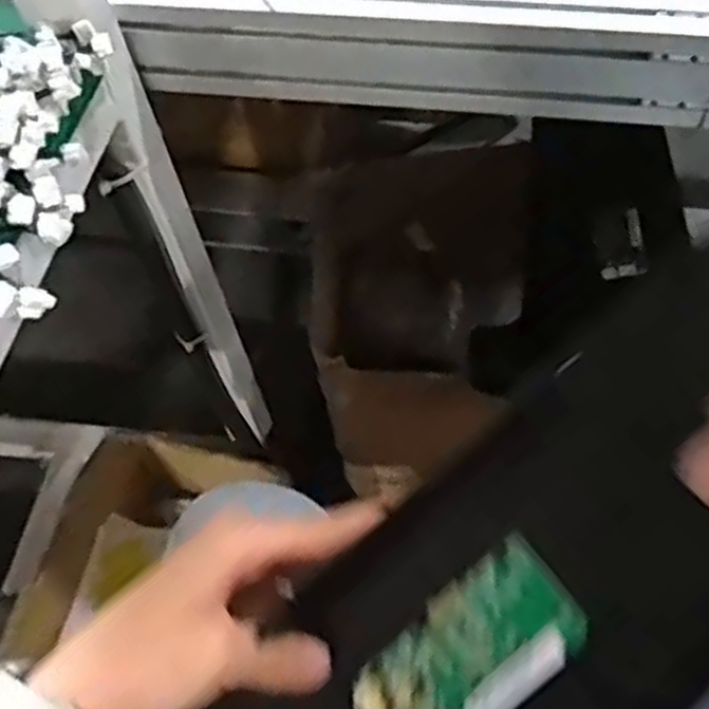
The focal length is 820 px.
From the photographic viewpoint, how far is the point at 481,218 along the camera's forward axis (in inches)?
40.74

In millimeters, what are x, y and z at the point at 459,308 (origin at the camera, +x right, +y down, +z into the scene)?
(152, -70, 1172)

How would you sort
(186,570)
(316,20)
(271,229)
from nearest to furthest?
(186,570)
(316,20)
(271,229)

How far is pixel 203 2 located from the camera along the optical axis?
0.527 metres

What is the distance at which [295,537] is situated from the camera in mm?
377

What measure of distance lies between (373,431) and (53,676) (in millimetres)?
628

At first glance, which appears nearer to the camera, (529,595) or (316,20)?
(529,595)

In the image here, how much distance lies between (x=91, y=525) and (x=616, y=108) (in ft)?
2.682

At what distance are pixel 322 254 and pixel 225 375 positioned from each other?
0.975 ft

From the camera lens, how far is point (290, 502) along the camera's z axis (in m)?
0.652

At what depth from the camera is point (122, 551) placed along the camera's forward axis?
1103 mm

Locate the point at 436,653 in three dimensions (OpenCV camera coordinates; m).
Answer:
(0.037, 0.124, 0.379)

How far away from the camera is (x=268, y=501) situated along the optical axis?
25.21 inches

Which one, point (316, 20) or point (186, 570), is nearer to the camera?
point (186, 570)

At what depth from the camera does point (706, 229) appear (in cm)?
114.8

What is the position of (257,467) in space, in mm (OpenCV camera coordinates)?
(-114, 128, 1043)

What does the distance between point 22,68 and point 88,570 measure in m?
0.770

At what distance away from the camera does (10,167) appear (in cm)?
43.9

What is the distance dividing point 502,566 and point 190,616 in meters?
0.132

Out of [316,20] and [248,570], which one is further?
[316,20]

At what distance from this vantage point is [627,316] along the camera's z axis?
1.000 m

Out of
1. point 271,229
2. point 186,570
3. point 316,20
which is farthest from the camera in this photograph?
point 271,229

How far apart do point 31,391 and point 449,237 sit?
0.687 meters
